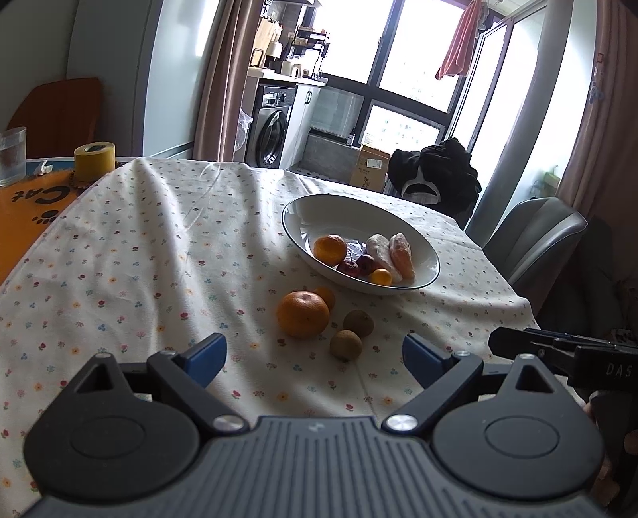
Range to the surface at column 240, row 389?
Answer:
about 20 centimetres
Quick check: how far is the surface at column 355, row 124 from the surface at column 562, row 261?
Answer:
about 230 centimetres
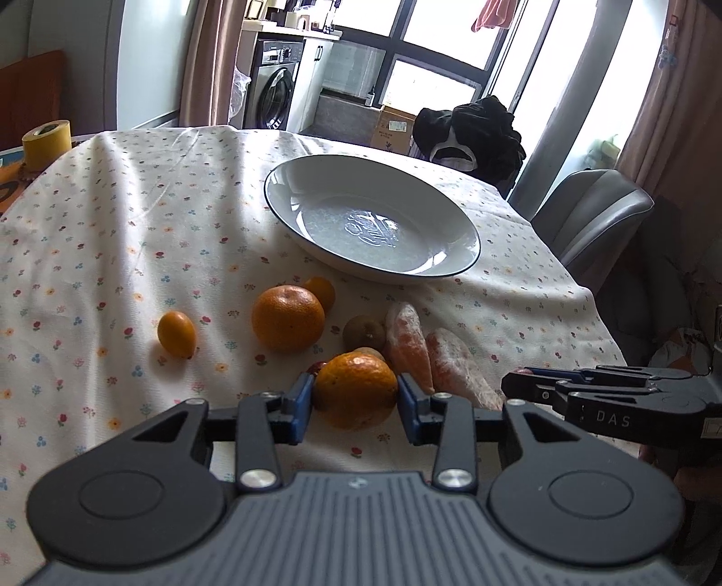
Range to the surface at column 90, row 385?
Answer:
about 15 centimetres
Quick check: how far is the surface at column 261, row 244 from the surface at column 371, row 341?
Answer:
about 13 centimetres
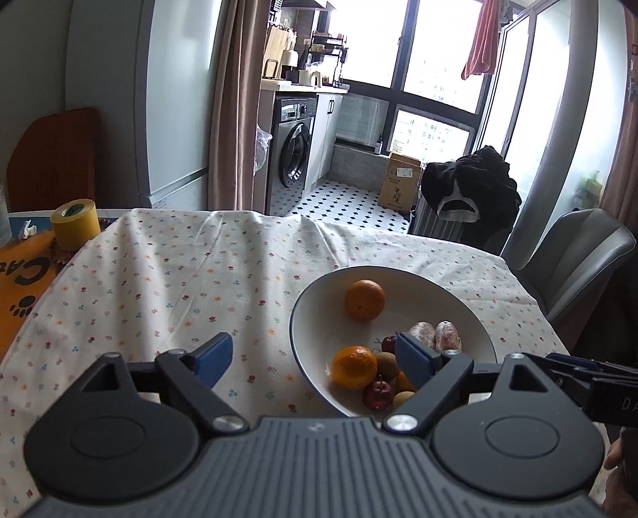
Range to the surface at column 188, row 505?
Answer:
about 3 centimetres
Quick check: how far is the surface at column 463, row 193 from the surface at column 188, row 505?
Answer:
about 126 centimetres
